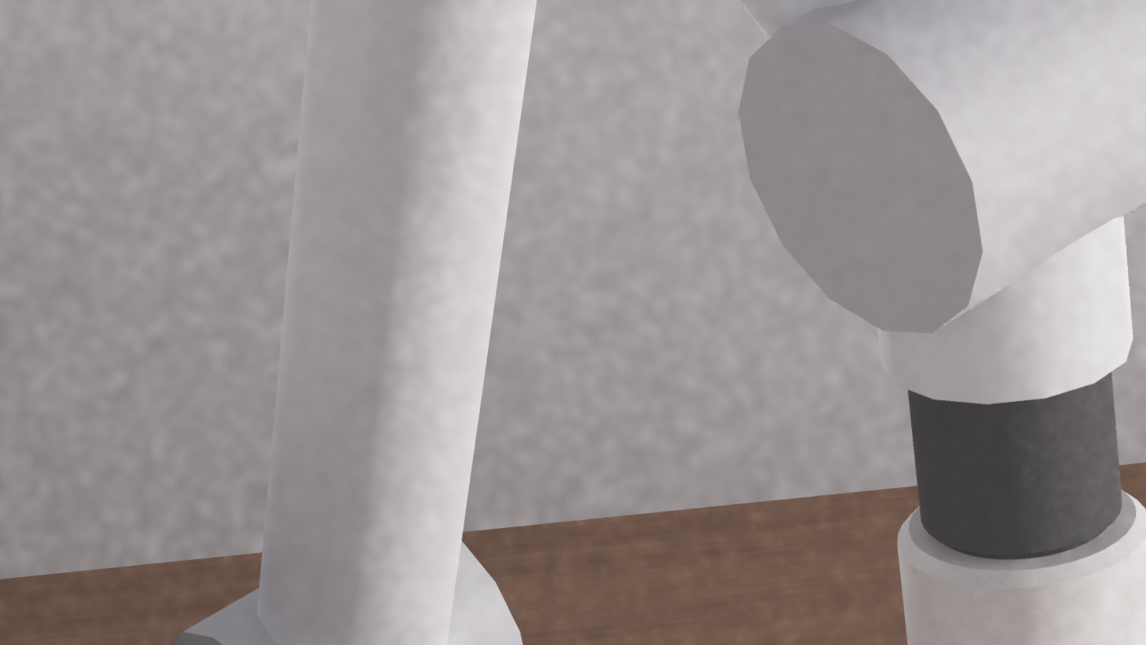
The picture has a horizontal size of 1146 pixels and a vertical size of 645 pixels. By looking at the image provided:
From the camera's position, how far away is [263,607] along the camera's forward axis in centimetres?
142.2

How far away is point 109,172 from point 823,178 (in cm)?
65.2

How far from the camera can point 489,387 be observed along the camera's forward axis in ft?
5.820

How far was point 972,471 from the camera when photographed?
1110 mm

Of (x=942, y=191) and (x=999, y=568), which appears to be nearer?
(x=942, y=191)

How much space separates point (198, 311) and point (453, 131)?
0.512 m

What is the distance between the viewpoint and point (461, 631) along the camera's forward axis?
4.738ft

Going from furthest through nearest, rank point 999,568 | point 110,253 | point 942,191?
point 110,253 > point 999,568 > point 942,191

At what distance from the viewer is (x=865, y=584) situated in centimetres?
178.6

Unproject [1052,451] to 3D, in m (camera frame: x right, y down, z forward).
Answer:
(0.127, 0.034, 1.105)

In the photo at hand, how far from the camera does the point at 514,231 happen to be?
1727mm

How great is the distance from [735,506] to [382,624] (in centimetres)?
45.5

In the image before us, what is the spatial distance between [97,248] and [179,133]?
0.065 m

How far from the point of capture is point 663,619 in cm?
177.1

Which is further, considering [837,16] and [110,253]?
[110,253]

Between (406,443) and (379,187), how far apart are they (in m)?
0.113

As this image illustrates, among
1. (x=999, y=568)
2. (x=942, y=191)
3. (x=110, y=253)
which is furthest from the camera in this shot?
(x=110, y=253)

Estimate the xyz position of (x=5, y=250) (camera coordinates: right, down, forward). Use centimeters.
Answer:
(-23.1, -2.9, 169.9)

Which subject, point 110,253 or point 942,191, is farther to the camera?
point 110,253

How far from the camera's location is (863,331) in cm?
178.2

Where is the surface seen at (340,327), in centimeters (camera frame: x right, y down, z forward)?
(-7.2, 0.1, 129.7)

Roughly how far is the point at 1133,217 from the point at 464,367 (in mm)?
524

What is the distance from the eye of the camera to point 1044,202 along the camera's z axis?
1055 millimetres
